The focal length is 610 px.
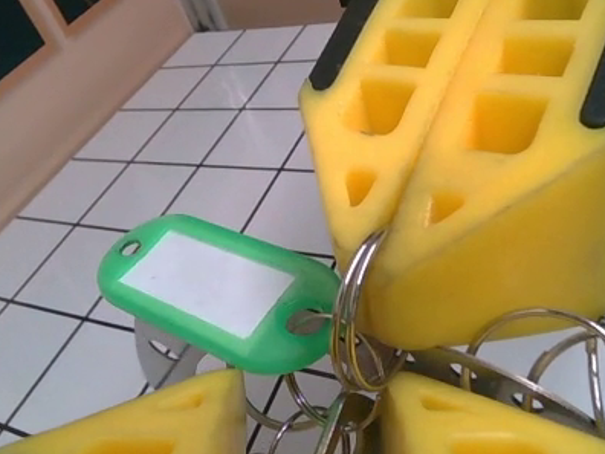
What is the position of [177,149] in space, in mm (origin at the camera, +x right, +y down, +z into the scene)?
(-140, -88, 676)

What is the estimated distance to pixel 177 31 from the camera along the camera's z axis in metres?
0.926

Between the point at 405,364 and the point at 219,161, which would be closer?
the point at 405,364

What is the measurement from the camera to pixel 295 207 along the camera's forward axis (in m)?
0.543

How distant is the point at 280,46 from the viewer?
2.562 ft

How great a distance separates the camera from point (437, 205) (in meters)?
0.081

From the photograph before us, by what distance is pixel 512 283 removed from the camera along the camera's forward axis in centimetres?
8.3

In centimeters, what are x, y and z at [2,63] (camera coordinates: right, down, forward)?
(-34.7, -18.9, 68.3)

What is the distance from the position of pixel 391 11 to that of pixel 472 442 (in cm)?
6.9

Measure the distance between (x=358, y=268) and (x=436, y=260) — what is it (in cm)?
1.0

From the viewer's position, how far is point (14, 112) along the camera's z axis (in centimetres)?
70.3

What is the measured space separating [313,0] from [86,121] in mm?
367

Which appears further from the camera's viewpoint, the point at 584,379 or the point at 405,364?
the point at 584,379

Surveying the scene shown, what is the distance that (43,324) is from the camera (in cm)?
53.2

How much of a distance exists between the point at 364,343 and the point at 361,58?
0.151ft

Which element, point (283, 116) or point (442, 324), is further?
point (283, 116)

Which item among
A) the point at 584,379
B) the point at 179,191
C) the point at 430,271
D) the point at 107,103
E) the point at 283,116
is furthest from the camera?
the point at 107,103

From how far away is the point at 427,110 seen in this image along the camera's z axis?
8.8 cm

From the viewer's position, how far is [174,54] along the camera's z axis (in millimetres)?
864

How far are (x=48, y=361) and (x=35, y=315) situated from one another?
62 millimetres

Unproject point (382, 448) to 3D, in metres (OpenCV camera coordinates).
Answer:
(0.012, 0.034, 0.095)

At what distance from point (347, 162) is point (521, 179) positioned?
25 millimetres

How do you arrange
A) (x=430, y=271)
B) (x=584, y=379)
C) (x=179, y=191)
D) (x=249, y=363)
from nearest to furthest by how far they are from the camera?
(x=430, y=271)
(x=249, y=363)
(x=584, y=379)
(x=179, y=191)
